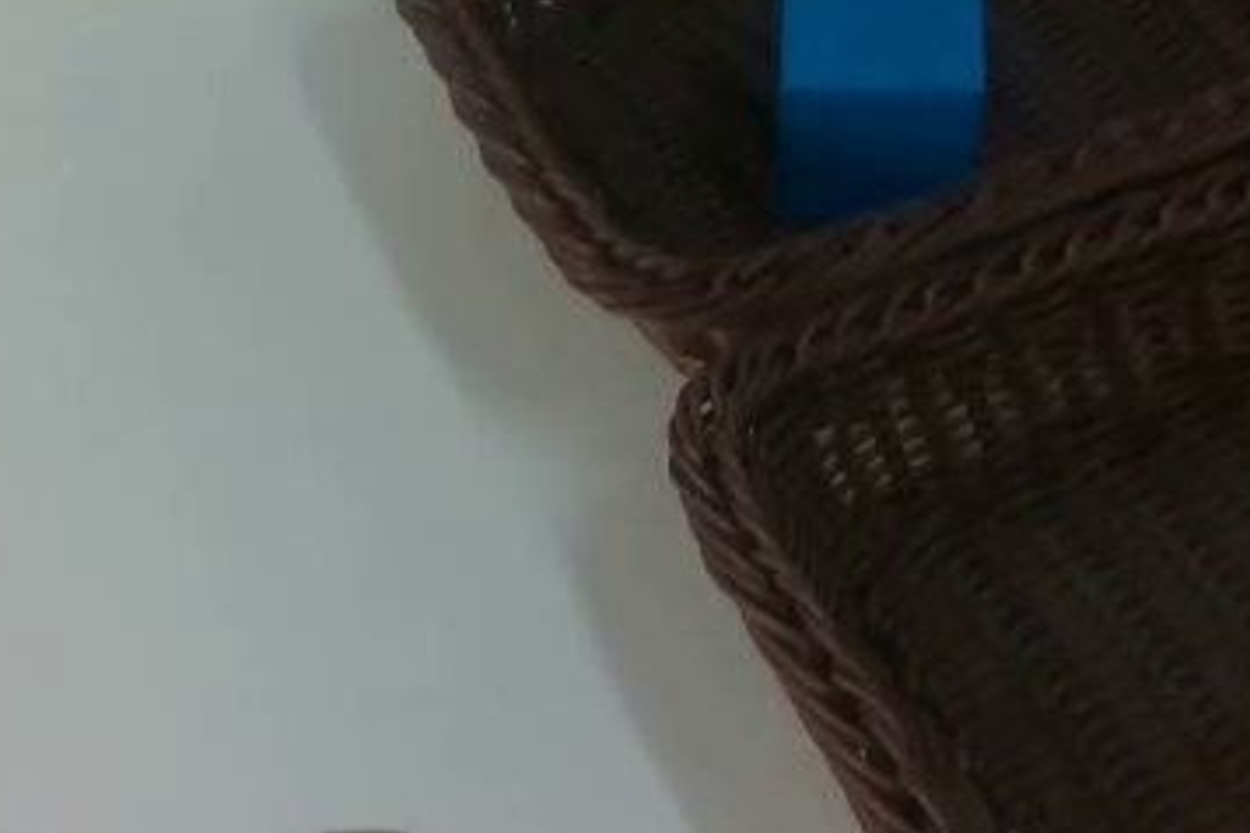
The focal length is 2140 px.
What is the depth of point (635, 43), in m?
0.62
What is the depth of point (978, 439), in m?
0.51
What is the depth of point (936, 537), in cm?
50.1
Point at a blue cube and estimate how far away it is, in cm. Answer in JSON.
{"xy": [880, 113], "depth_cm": 52.5}
